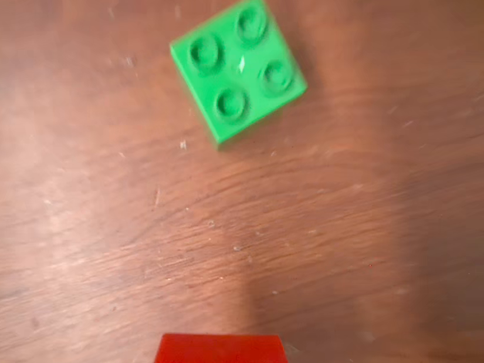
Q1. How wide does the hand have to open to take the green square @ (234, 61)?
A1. That'd be about 3.4 centimetres.

